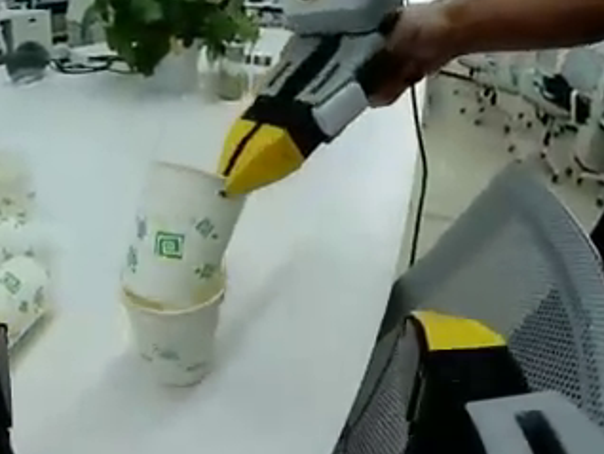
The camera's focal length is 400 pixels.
From where the picture was taken, the spot at pixel column 82, row 114 is about 681 millimetres away.
The 3D distance between the potted plant at pixel column 166, row 8 and the spot at pixel column 151, row 139 comes to 303 millimetres.
In the real scene, the spot at pixel column 42, row 25 and the spot at pixel column 82, row 114 are separated by 2771 millimetres, point to point.
The camera sees the spot at pixel column 378, row 266 at a depth of 446 millimetres.
